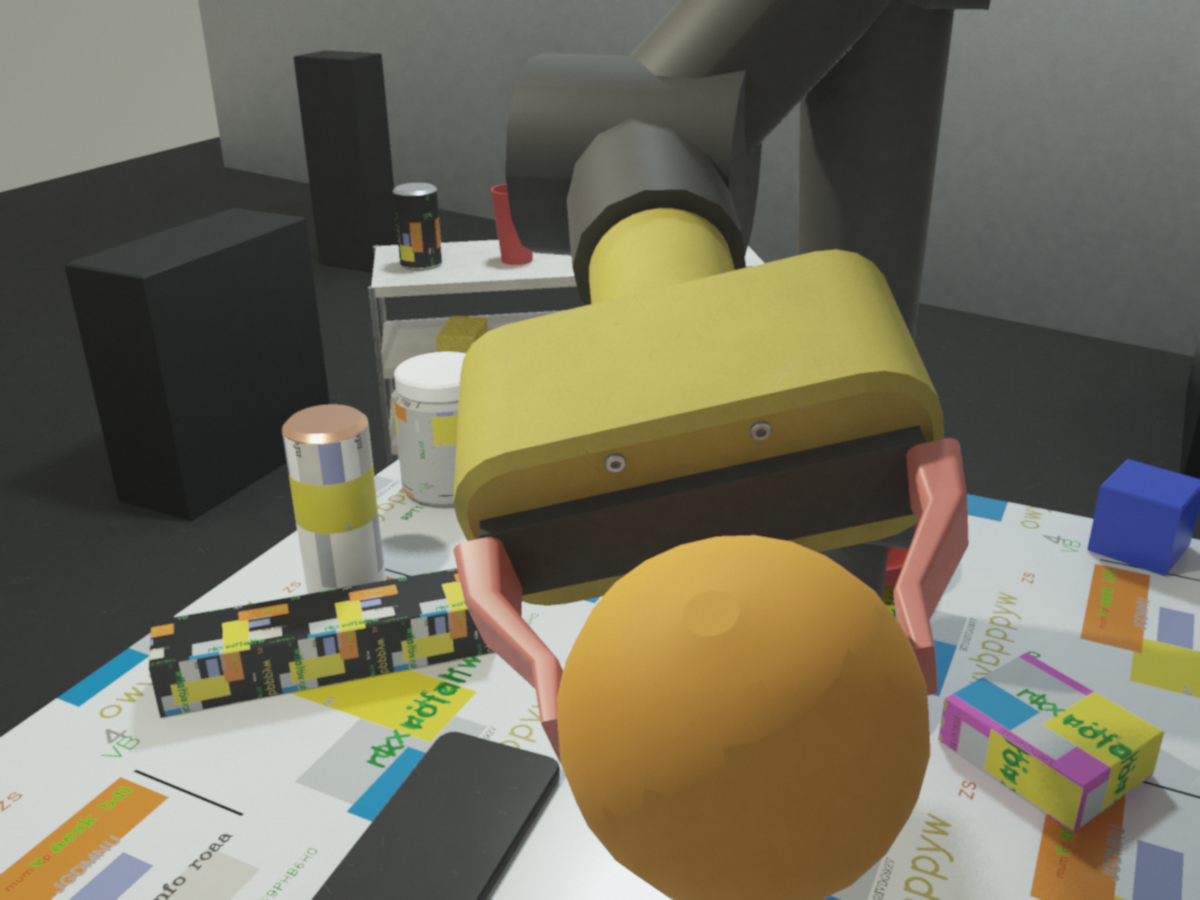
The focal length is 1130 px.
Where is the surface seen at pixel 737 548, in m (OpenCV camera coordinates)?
(0.026, 0.019, 0.215)

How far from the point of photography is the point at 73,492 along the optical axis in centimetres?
253.2

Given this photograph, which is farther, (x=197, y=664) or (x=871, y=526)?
(x=197, y=664)

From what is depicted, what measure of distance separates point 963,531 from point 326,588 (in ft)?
1.839

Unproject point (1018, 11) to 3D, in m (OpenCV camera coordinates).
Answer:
(1.153, -1.208, 3.121)

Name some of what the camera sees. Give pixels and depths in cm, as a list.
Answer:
- can (334, 497): 71.1 cm
- block (1145, 516): 77.8 cm

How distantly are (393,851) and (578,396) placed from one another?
36.9cm

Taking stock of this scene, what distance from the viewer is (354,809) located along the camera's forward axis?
0.595m

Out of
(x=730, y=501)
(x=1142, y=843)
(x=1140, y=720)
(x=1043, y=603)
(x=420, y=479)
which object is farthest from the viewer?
(x=420, y=479)

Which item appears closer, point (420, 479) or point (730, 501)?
point (730, 501)

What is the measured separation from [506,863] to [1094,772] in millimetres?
298

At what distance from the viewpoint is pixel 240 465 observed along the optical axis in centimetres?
250.9

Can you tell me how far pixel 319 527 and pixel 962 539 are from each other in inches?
21.15

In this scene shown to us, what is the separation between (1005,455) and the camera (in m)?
2.639

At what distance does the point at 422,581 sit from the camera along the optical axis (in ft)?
2.369

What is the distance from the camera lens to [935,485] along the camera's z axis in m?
0.248

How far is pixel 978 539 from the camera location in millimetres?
833

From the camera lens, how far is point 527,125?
0.379 m
